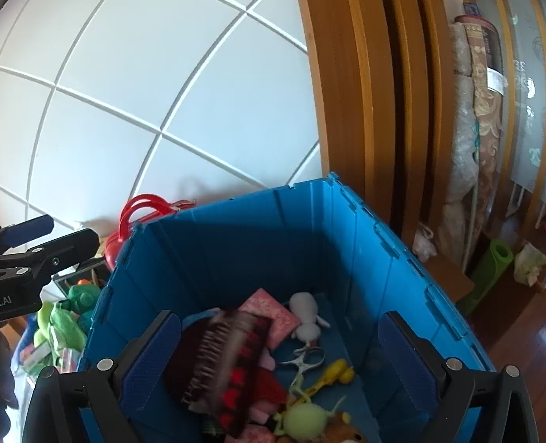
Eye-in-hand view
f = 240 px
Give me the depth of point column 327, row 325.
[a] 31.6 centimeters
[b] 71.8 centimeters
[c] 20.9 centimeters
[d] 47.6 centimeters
[d] 47.6 centimeters
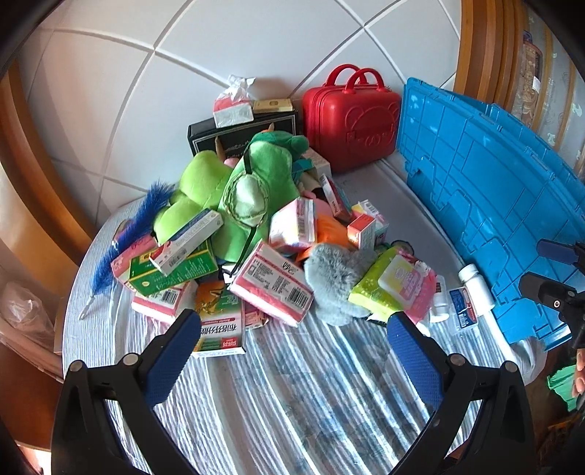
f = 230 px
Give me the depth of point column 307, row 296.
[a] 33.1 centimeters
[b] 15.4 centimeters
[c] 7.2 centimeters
[a] 33.1 centimeters
